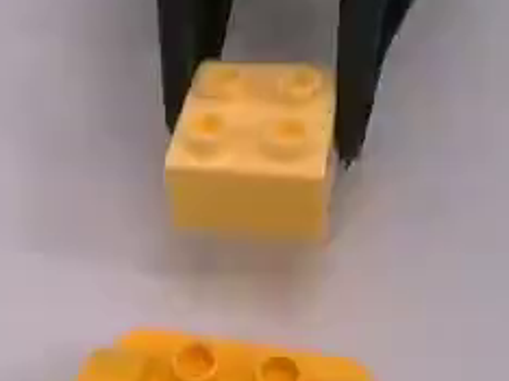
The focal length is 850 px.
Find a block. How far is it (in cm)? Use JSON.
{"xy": [249, 166], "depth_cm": 16.5}
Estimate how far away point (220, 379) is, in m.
0.160
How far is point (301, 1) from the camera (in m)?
0.266
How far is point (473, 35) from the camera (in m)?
0.252
